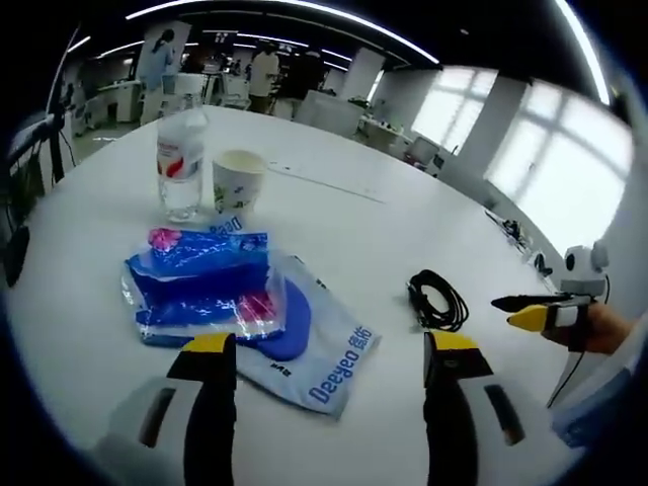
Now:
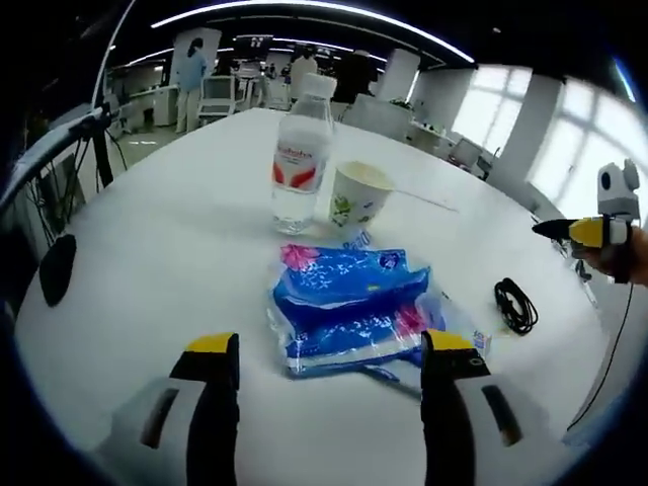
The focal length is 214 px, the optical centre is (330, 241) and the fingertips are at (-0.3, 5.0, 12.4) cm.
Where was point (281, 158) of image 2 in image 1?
[159, 152]
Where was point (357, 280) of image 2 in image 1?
[209, 261]
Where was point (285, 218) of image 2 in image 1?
[169, 206]
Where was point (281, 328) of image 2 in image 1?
[134, 297]
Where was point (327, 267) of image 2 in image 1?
[185, 248]
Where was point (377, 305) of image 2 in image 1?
[216, 285]
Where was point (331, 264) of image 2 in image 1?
[191, 246]
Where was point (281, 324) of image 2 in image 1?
[134, 293]
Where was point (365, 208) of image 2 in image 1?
[236, 193]
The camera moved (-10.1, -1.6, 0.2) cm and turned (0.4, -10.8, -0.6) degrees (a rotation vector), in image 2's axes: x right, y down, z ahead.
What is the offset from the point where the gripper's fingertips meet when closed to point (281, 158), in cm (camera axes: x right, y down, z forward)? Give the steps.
Match in image 1: (159, 152)
Lens distortion: too large to triangulate
Estimated depth ≈ 18.6 cm
Right of the camera ≈ -4.5 cm
Down from the camera ≈ -7.7 cm
Offset = (right, down, depth) - fingertips = (-4.5, -7.7, 18.6) - (-0.3, 5.0, 12.4) = (-4.2, -12.7, 6.2) cm
Would the fingertips close on that exact spot? no
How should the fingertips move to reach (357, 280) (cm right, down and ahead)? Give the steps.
Match in image 1: (209, 261)
Lens distortion: too large to triangulate
Estimated depth ≈ 17.1 cm
Right of the camera = (x - centre x) * depth / focal length = (357 - 330) * 17.1 / 214 = 2.2 cm
Down from the camera = (y - centre y) * depth / focal length = (280 - 241) * 17.1 / 214 = 3.1 cm
Offset = (right, down, depth) - fingertips = (2.2, 3.1, 17.1) - (-0.3, 5.0, 12.4) = (2.5, -1.9, 4.7) cm
Would the fingertips close on that exact spot? no
